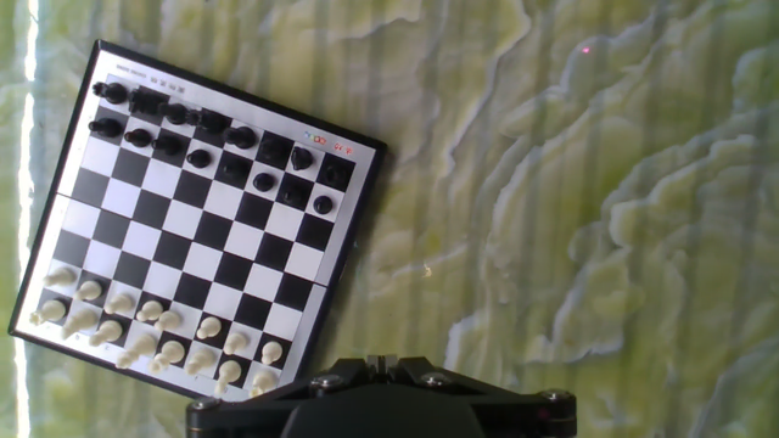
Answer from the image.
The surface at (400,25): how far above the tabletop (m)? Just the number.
0.000
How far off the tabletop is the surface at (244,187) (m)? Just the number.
0.015
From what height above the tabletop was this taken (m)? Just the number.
0.397
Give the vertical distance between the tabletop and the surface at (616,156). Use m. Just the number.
0.000
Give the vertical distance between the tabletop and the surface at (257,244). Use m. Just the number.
0.015
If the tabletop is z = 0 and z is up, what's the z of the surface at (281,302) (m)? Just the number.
0.016
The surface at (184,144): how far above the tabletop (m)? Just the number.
0.015
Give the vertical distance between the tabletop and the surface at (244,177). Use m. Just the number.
0.015
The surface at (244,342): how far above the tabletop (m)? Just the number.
0.017
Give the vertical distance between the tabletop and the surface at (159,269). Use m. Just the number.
0.017
